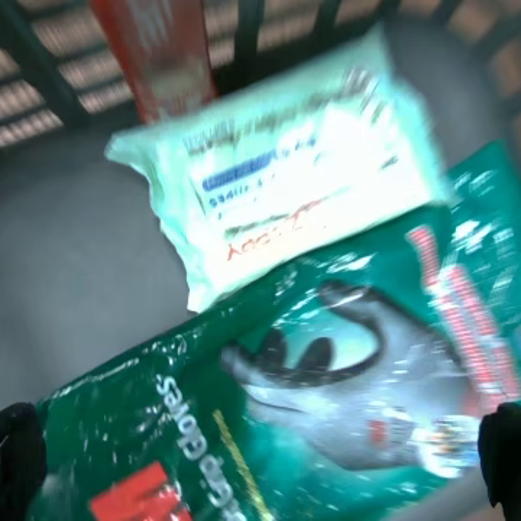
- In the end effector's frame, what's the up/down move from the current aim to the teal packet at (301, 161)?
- Target offset 1.1 inches up.
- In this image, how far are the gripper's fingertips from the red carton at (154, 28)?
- About 4.0 inches straight-line.
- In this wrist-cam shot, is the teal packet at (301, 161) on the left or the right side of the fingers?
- Right, judging by the image.
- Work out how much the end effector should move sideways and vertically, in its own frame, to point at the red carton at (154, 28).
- Move 1.1 inches left and 2.9 inches up.
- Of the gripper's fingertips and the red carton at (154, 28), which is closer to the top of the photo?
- The red carton at (154, 28) is nearer the top of the photo than the gripper's fingertips.
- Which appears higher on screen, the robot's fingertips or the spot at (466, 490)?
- In the frame, the robot's fingertips appear higher than the spot at (466, 490).
